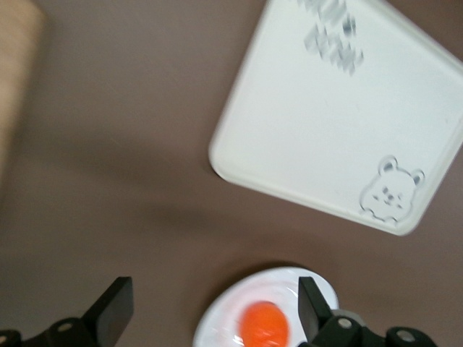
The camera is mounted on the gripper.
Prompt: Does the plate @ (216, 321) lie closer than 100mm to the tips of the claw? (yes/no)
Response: no

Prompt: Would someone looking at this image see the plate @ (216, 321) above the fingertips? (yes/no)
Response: no

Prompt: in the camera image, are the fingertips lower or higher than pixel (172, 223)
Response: lower

